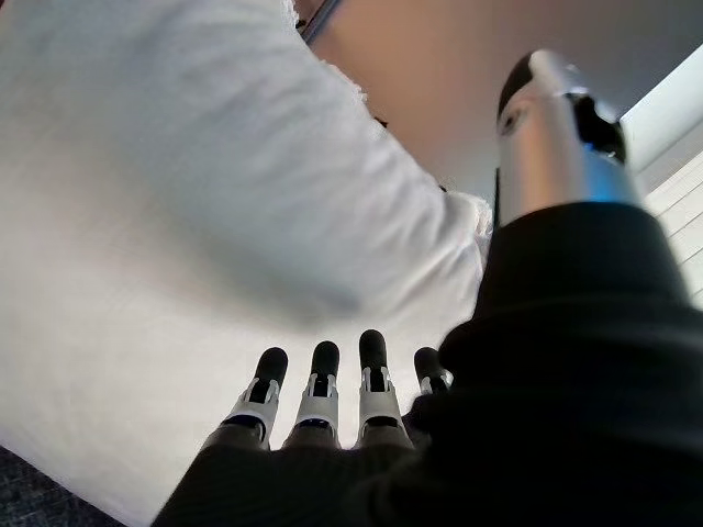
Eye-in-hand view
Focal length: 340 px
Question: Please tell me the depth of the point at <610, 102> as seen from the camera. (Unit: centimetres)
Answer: 53.9cm

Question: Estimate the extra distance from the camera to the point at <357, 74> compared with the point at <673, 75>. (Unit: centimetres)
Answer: 29.5cm

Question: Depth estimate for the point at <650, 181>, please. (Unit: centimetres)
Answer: 86.5cm

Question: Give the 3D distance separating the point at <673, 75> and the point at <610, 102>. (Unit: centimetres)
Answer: 8.3cm

